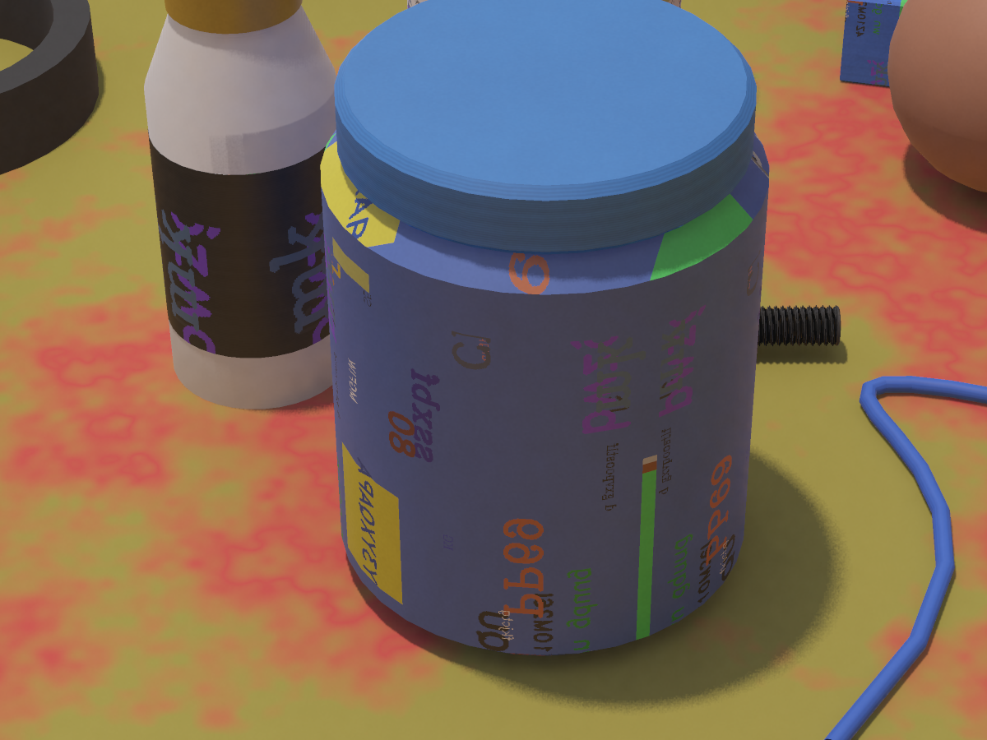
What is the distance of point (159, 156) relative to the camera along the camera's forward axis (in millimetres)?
543

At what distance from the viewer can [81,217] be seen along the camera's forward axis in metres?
0.64

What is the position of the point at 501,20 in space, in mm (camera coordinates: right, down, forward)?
(2, -69, 485)

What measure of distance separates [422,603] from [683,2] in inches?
11.33

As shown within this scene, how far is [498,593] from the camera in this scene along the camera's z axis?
489 mm

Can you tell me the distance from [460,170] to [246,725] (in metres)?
0.13

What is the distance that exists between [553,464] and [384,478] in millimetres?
39

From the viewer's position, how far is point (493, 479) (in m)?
0.47

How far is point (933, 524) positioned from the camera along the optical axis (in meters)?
0.54

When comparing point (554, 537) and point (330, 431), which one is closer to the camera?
point (554, 537)

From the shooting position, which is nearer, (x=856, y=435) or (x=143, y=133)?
(x=856, y=435)

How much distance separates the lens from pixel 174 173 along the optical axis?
0.54m

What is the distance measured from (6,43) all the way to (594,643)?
309 mm

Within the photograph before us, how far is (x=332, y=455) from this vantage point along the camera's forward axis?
0.56 m

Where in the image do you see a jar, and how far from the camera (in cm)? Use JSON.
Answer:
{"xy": [544, 316], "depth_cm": 44.7}

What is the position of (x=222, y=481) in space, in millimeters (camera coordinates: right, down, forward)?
(-61, 25, 553)

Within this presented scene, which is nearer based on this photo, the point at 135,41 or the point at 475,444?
the point at 475,444

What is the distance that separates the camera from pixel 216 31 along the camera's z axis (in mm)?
521
